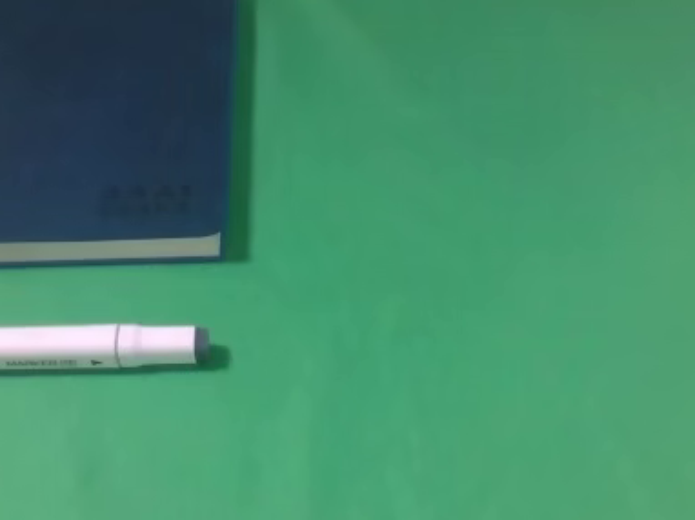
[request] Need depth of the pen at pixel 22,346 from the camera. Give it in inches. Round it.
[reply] 17 in
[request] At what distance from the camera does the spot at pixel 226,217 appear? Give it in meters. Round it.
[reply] 0.49 m
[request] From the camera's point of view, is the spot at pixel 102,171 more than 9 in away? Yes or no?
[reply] yes
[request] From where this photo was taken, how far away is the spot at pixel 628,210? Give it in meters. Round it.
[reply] 0.51 m
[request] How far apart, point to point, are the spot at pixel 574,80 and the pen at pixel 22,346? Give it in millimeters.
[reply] 309 mm
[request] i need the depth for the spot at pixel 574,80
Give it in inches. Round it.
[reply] 23 in
